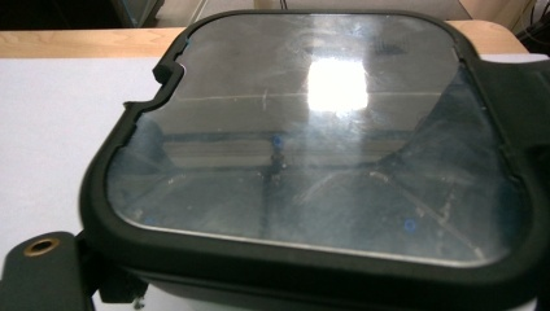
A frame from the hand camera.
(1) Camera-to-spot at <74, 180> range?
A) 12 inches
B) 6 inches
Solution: B
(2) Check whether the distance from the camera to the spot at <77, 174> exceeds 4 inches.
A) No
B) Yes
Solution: B
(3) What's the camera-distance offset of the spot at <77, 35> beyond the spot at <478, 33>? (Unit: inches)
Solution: 2 inches
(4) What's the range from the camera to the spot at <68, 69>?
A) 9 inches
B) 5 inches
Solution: A
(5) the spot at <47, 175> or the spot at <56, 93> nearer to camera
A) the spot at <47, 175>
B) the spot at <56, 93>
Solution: A
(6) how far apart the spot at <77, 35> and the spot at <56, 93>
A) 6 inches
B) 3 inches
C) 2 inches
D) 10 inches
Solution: A
